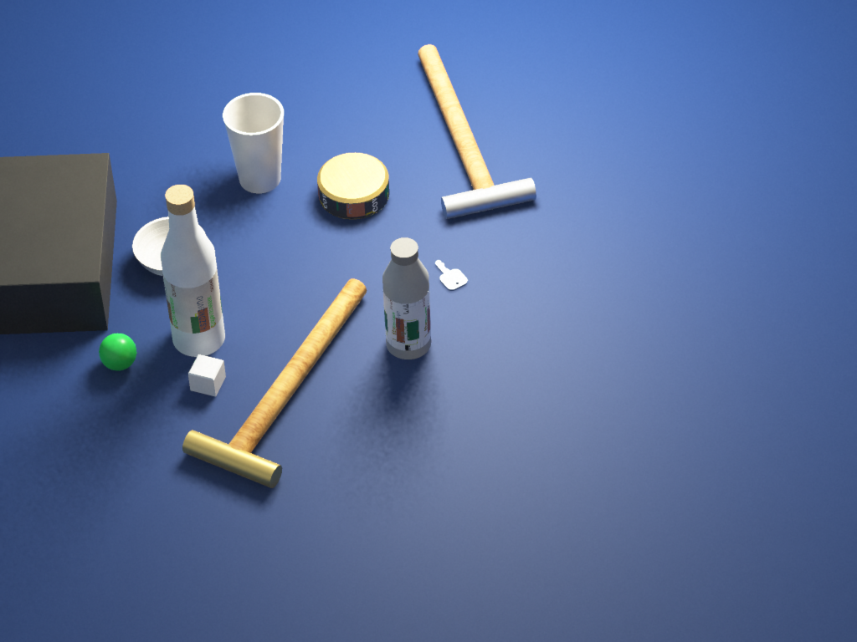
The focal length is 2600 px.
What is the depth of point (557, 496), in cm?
279.7
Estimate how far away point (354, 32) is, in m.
3.304
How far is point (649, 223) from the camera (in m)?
3.066
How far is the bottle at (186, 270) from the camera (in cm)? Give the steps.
Physical size ≈ 5.9 cm
Edges: (163, 274), (216, 266)
Size in pixels = √((216 - 163)² + (274 - 266)²) = 54 px
Depth = focal length · physical size / size in pixels = 2600 · 5.9 / 54 = 284.1 cm
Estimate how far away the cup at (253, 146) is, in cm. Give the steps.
Physical size ≈ 12.0 cm
Edges: (253, 93), (253, 192)
Size in pixels = 192 - 93 = 99 px
Depth = focal length · physical size / size in pixels = 2600 · 12.0 / 99 = 315.2 cm
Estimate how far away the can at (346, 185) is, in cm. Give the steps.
Physical size ≈ 8.4 cm
Edges: (317, 185), (388, 185)
Size in pixels = 388 - 317 = 71 px
Depth = focal length · physical size / size in pixels = 2600 · 8.4 / 71 = 307.6 cm
